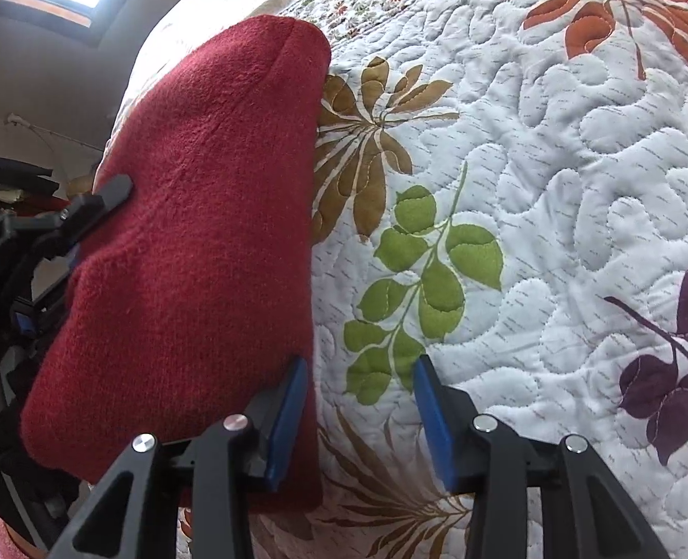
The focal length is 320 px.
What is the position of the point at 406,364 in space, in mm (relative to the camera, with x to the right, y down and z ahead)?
(27, 37, 133)

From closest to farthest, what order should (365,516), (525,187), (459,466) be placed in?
(459,466) → (525,187) → (365,516)

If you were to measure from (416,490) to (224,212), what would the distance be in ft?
0.489

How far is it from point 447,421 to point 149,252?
0.431 ft

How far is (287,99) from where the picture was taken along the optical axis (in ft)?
0.486

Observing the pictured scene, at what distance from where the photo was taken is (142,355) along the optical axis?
106 mm

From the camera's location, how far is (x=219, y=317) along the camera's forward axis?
114 mm

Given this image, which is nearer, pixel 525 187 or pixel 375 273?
pixel 525 187

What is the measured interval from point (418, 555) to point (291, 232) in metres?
0.170

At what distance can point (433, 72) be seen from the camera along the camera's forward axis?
14.2cm

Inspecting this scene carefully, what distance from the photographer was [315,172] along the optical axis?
18.1cm

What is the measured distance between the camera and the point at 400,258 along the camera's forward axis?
5.42 inches

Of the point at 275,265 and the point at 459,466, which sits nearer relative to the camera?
the point at 459,466

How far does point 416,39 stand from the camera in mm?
152

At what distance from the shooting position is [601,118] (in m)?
0.073

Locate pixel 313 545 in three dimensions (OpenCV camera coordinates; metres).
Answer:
(-0.021, 0.162, 0.141)

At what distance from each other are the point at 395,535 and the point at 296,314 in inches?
4.77

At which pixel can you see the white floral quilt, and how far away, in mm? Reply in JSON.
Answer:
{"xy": [565, 182], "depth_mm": 90}
